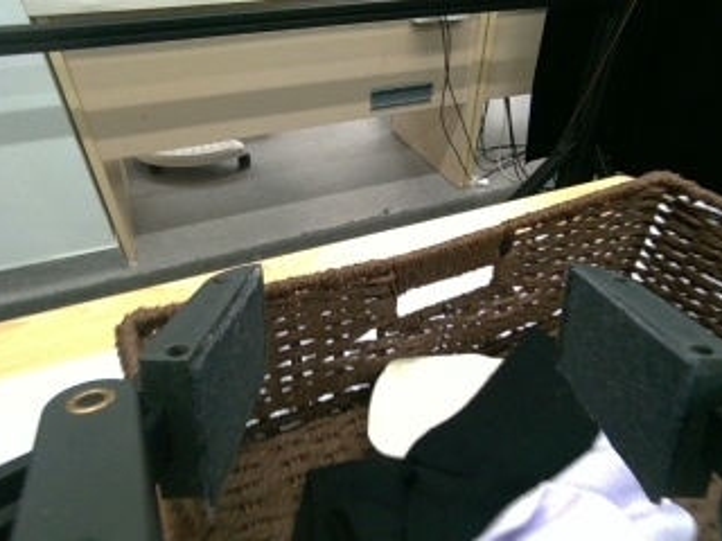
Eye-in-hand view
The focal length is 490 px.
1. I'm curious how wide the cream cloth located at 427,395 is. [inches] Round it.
roughly 2 in
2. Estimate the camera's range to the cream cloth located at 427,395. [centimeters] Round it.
roughly 31 cm
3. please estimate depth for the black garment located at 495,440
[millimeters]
roughly 288 mm
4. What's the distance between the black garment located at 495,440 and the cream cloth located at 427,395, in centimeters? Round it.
roughly 5 cm
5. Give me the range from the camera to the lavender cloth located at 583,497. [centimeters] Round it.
roughly 24 cm
